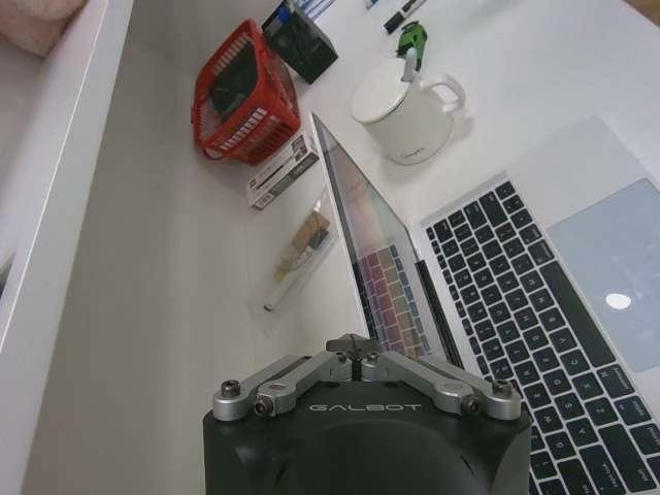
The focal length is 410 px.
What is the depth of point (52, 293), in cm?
17.5
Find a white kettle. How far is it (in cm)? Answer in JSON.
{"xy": [397, 105], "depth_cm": 43.7}
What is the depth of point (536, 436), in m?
0.318
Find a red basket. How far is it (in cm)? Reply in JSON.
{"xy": [266, 121], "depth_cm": 66.2}
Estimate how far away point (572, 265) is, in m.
0.345
